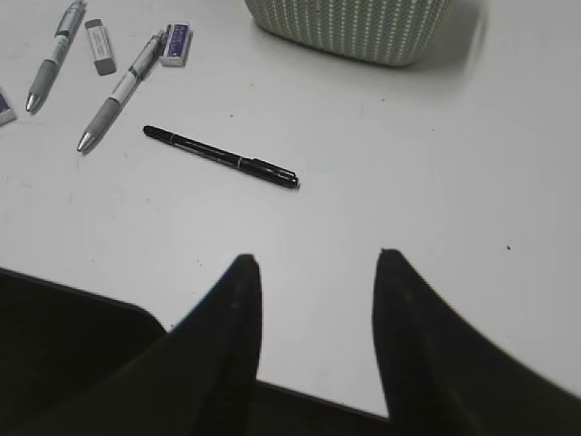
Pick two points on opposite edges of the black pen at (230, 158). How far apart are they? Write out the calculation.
True size ~ 13.7 cm
Edge pixels: (144, 127), (298, 183)
Size in pixels = sqrt((298 - 144)**2 + (183 - 127)**2) = 164 px
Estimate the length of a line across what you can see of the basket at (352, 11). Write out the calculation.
True size ~ 17.4 cm
Edge pixels: (252, 16), (445, 16)
Size in pixels = 445 - 252 = 193 px
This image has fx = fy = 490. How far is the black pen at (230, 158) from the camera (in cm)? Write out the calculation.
Distance = focal length * true size / size in pixels = 490 * 13.7 / 164 = 40.9 cm
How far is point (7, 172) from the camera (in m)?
0.39
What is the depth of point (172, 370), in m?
0.07
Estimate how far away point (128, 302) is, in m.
0.33
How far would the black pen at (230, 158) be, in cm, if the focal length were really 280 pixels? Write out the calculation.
Distance = focal length * true size / size in pixels = 280 * 13.7 / 164 = 23.4 cm
